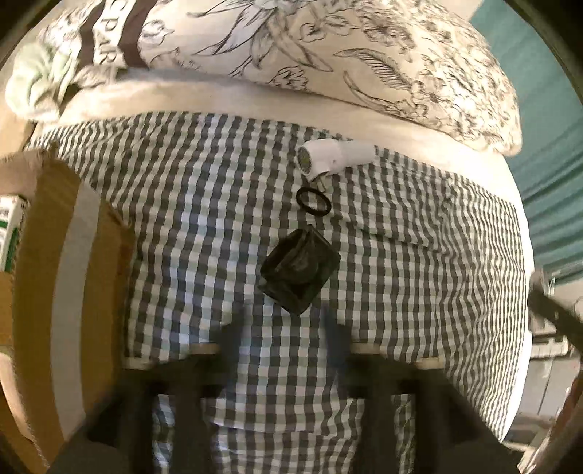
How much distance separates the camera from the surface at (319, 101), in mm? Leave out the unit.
287
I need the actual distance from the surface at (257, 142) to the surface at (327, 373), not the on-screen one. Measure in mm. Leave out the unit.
262
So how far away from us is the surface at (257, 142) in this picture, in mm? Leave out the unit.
240
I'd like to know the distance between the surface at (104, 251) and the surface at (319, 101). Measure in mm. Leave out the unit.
337
